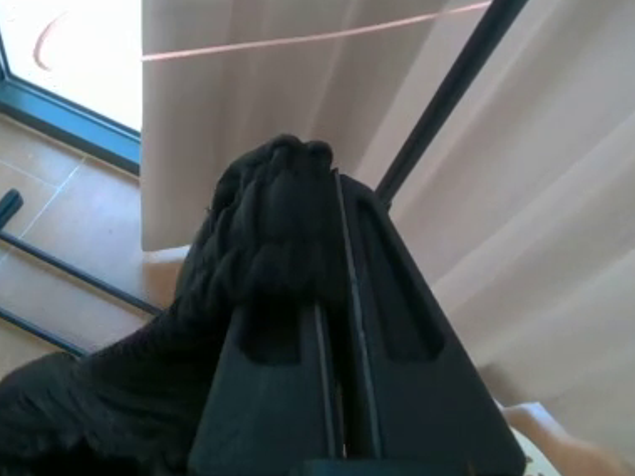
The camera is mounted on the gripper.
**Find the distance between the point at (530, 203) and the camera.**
79.7 centimetres

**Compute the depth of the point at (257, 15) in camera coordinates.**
70.4 centimetres

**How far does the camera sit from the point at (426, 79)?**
67.2 centimetres

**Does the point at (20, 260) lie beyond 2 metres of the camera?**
nope

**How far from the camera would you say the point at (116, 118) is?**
141.0 centimetres

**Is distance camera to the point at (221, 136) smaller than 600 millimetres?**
nope

